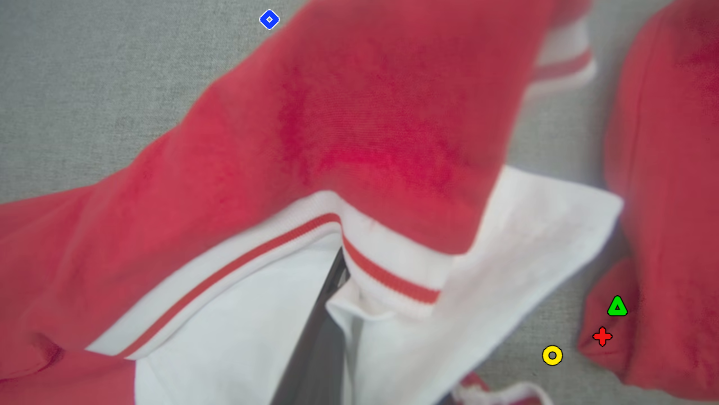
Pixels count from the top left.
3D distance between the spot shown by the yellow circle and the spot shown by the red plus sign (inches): 0.7
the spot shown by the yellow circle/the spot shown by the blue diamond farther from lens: spot shown by the blue diamond
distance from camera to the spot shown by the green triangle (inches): 3.8
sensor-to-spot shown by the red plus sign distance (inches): 3.7
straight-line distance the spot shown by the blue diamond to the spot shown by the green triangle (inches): 8.0
